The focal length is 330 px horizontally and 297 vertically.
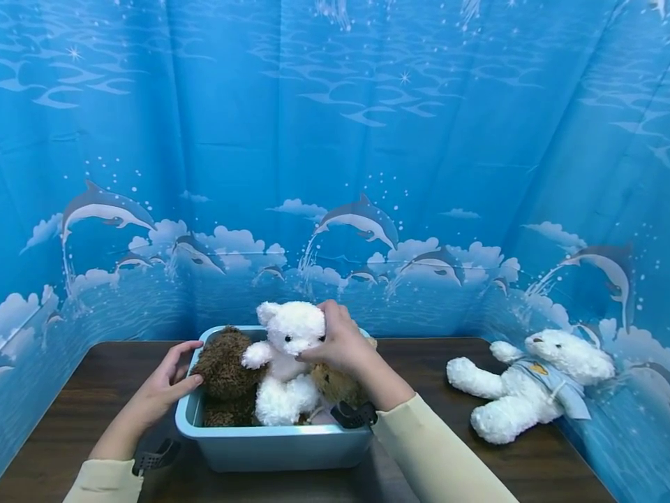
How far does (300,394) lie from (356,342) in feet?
0.505

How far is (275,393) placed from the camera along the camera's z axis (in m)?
0.535

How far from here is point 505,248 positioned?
81.5 cm

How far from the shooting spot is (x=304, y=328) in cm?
53.0

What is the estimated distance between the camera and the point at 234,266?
0.761 meters

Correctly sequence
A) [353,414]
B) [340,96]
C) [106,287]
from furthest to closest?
[106,287] > [340,96] > [353,414]

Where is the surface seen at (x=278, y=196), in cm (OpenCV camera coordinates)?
(-12.1, -13.1, 69.3)

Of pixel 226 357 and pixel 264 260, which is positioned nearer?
pixel 226 357

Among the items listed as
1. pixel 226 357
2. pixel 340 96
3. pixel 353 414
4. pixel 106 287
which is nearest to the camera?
pixel 353 414

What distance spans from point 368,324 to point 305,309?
38.3 centimetres

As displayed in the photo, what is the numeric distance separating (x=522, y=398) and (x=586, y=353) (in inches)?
5.74

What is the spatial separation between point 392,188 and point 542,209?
0.328 m

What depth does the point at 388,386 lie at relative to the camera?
0.427m

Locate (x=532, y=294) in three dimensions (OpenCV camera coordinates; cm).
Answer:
(45.6, 11.2, 81.5)

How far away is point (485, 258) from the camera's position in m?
0.801

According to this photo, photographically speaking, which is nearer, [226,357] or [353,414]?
[353,414]

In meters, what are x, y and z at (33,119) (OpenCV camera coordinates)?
(-0.480, -0.235, 0.484)

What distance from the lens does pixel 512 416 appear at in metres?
0.629

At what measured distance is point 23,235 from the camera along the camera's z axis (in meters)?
0.478

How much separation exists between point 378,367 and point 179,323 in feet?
2.123

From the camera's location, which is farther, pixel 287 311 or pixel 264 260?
pixel 264 260

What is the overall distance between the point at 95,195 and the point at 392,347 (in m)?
0.801

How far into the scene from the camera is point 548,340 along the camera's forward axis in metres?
0.681
